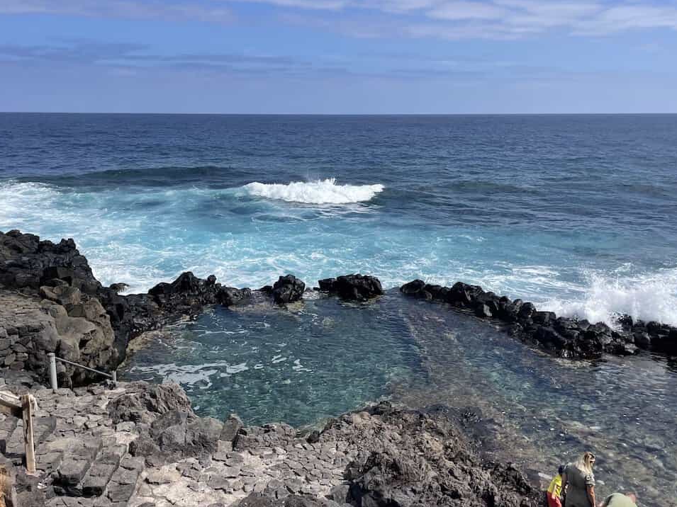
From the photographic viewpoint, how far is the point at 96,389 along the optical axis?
11825mm

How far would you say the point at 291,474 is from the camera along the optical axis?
964 cm

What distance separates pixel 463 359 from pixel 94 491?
1087 cm

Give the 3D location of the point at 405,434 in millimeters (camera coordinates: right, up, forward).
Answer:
(1257, -3428, 11723)

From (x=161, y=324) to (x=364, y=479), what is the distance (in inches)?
452

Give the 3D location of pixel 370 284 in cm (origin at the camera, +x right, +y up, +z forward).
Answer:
(112, -109, 2176)

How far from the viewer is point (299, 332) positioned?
731 inches

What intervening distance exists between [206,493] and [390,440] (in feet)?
12.2

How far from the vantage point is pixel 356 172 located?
54224 mm

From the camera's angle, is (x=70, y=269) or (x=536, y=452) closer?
(x=536, y=452)

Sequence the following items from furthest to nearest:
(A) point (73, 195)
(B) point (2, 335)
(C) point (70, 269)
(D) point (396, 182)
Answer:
(D) point (396, 182) > (A) point (73, 195) > (C) point (70, 269) > (B) point (2, 335)

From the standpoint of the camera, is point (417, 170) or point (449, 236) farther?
point (417, 170)

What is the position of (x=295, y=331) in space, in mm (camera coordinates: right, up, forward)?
(-1295, -2352, 18640)

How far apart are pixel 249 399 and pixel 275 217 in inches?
815

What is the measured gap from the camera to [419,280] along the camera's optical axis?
22.3 meters

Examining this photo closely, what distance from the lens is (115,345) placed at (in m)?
16.3

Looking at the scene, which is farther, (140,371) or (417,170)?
(417,170)

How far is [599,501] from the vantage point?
10.8 meters

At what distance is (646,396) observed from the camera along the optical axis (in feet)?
49.2

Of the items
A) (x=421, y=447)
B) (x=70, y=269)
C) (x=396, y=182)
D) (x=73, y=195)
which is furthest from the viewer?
(x=396, y=182)

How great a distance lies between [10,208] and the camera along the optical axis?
34426mm

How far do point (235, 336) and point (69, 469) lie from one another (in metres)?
9.79

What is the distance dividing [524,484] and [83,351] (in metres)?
10.6
